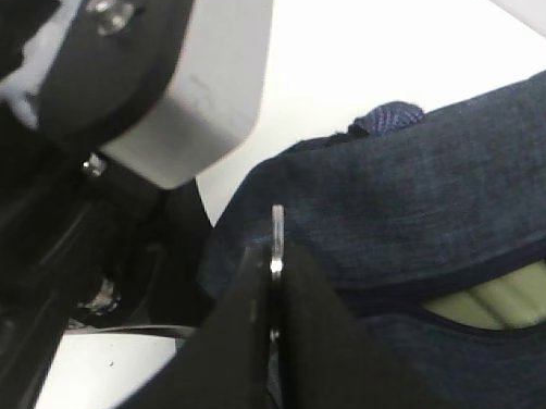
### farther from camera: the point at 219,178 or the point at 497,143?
The point at 219,178, I'd say.

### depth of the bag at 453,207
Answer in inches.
Its depth is about 6.0 inches.

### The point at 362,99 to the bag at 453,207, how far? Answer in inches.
~11.8 inches

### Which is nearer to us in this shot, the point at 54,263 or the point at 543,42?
The nearer one is the point at 54,263.

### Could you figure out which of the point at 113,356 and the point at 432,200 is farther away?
It's the point at 113,356.

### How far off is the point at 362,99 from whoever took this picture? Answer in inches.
Close to 17.3 inches.

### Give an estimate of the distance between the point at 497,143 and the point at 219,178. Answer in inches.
I'd say 9.5 inches.

